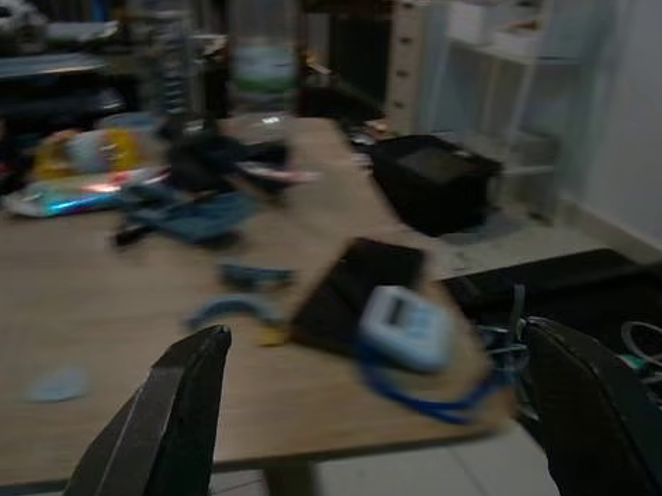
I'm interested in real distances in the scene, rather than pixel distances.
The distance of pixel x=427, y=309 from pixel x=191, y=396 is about 0.338 metres.
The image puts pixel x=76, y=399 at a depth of 0.338 metres.
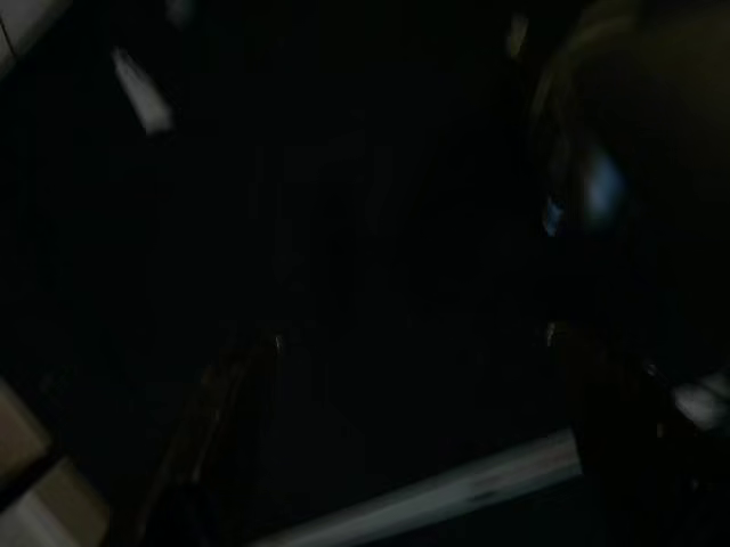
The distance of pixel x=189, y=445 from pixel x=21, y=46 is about 0.711 metres.
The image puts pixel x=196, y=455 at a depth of 0.068 metres.
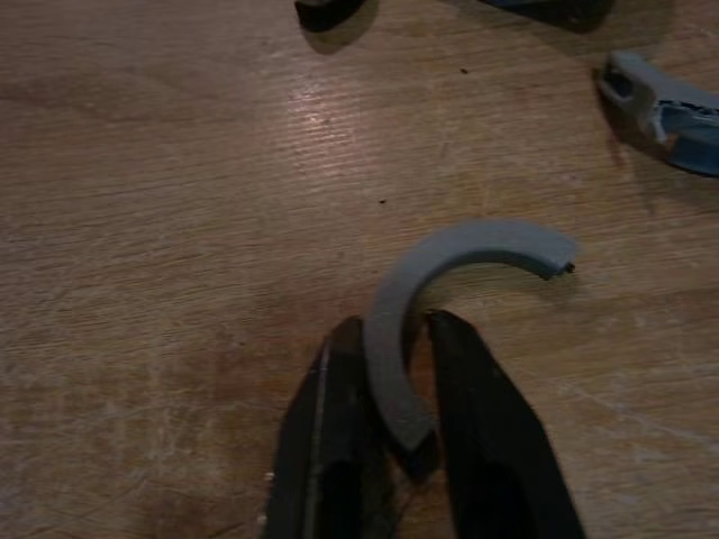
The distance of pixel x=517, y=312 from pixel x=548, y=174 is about 0.036 metres.
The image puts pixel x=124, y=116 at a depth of 0.132 metres.
